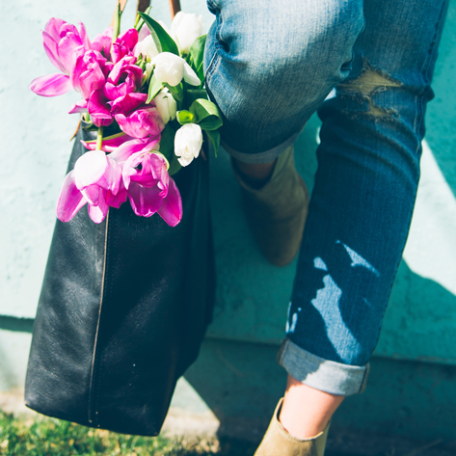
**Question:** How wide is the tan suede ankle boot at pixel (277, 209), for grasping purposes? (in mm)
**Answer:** 100

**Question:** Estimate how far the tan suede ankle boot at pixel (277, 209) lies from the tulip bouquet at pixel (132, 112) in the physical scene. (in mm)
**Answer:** 389

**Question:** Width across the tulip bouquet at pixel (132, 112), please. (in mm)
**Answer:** 225

